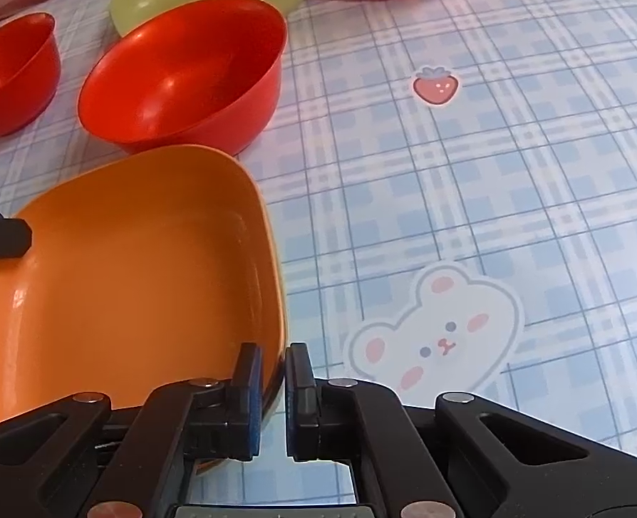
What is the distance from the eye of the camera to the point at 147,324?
192mm

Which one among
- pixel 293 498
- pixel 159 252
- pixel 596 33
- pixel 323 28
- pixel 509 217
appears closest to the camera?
pixel 293 498

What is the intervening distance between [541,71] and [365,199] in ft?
0.43

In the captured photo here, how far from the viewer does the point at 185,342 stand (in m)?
0.18

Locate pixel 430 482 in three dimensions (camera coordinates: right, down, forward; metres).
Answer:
(0.015, 0.029, 0.065)

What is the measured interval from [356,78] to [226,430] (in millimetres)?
247

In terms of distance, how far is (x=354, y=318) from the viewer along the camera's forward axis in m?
0.22

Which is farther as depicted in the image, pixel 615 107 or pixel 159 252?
pixel 615 107

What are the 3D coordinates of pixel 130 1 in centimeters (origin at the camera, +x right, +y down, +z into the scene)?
(-14.7, -20.4, 37.1)

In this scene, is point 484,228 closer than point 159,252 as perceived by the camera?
No

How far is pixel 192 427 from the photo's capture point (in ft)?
0.29

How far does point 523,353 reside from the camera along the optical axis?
0.20 meters

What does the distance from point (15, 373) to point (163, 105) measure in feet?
0.60

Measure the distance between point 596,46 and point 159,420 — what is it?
1.011 ft

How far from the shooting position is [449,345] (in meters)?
0.20

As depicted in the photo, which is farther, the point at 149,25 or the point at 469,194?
the point at 149,25

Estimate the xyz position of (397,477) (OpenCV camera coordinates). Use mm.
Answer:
(11, 29, 66)

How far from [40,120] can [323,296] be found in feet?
0.89

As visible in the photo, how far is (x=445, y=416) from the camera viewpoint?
8.6 cm

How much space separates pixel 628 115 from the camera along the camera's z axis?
240mm

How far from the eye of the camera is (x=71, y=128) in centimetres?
33.4

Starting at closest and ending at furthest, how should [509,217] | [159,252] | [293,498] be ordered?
[293,498]
[159,252]
[509,217]

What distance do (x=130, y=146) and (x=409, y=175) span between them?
12.8cm
